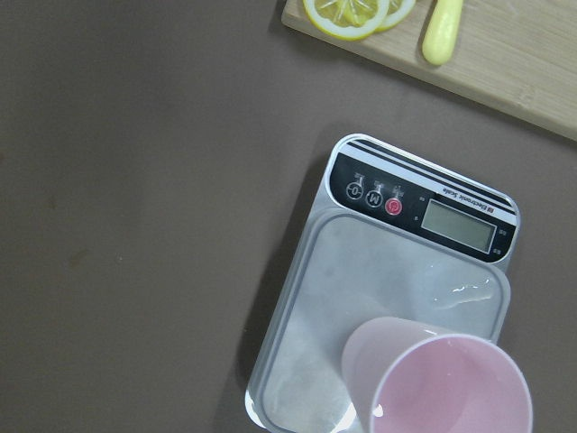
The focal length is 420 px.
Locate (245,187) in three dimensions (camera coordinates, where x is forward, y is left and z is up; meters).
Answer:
(0.293, 0.030, 0.022)

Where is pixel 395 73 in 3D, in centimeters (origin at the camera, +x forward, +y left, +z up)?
(31.1, -7.9, 10.8)

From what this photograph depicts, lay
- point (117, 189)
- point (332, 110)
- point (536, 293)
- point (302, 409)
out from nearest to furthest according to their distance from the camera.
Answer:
point (302, 409)
point (117, 189)
point (332, 110)
point (536, 293)

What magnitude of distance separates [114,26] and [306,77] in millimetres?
135

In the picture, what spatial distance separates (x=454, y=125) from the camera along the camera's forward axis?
31.8 centimetres

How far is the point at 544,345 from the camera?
1.071 ft

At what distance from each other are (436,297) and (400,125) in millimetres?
127

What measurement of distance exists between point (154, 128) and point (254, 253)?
0.109 m

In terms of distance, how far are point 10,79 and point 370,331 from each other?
0.277 meters

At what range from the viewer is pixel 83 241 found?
0.906 ft

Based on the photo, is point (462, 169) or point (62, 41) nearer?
point (62, 41)

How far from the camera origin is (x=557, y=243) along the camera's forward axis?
33.0 centimetres

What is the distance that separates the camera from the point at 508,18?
308 millimetres

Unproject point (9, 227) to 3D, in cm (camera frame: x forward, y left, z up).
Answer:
(26.9, 18.0, -0.6)

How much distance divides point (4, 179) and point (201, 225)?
0.422 feet

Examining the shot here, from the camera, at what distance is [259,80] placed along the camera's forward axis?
29.6cm

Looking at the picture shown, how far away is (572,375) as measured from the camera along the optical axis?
0.330 meters

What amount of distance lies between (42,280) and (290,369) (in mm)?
170

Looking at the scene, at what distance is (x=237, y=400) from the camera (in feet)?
0.948

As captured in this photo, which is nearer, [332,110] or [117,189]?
[117,189]

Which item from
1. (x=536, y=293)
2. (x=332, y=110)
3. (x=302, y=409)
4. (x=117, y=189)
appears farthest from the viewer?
(x=536, y=293)

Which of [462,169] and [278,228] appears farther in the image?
[462,169]

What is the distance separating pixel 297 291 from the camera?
259 mm
